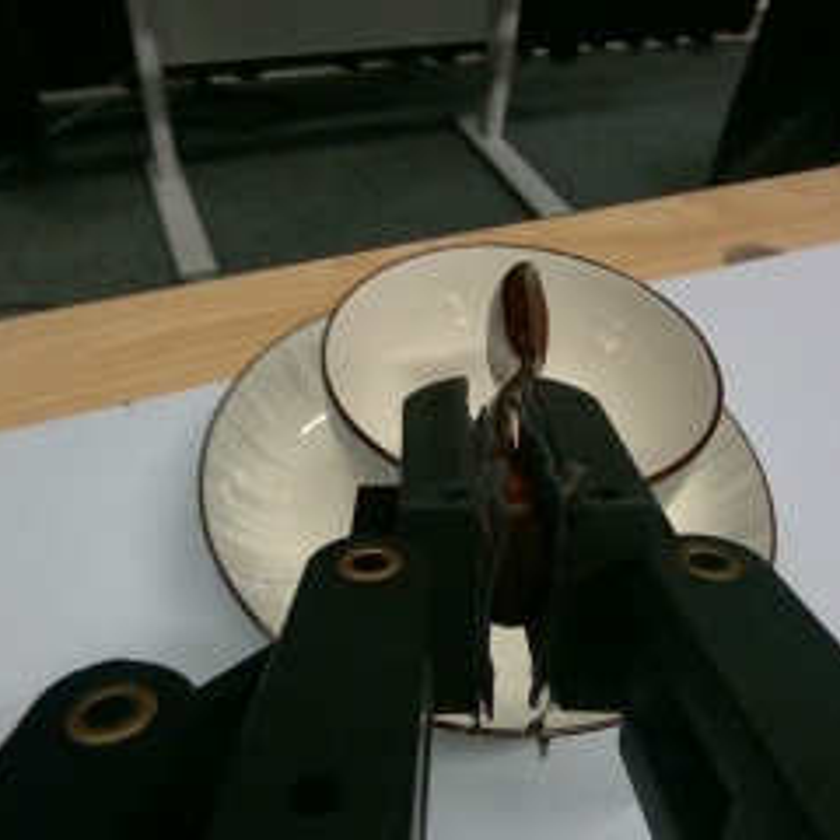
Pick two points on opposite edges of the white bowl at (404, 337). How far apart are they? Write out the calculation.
Actual span ~ 11.4 cm
Opposite edges: (323, 344), (718, 371)
Span in pixels = sqrt((718 - 323)**2 + (371 - 344)**2) = 396 px
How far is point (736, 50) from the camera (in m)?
2.415
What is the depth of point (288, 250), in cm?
145.8
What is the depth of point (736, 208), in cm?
48.1
